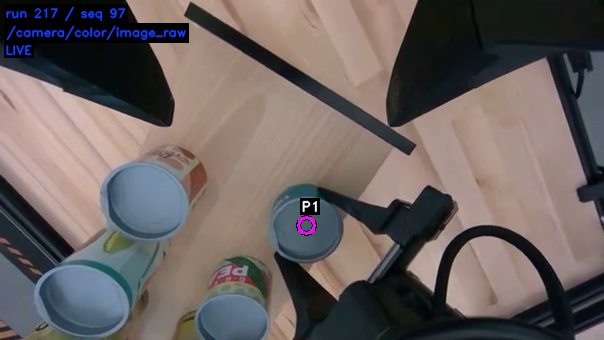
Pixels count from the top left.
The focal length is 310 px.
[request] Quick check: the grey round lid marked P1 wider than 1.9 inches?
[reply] yes
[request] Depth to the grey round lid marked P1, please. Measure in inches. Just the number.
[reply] 10.7
